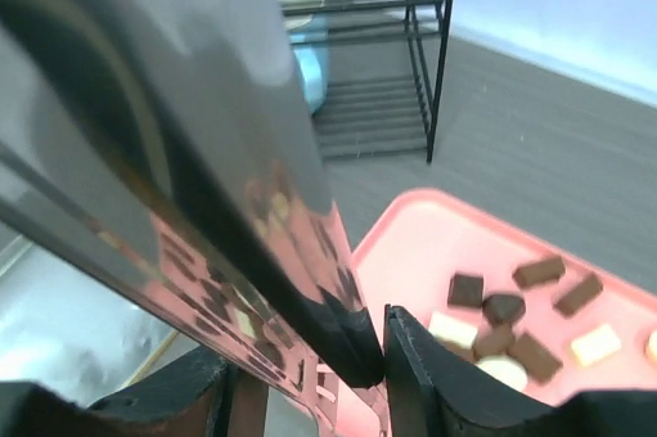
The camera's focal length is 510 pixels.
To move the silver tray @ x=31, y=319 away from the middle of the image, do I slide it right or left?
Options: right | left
left
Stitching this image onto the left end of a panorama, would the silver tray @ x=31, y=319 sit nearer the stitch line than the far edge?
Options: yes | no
no
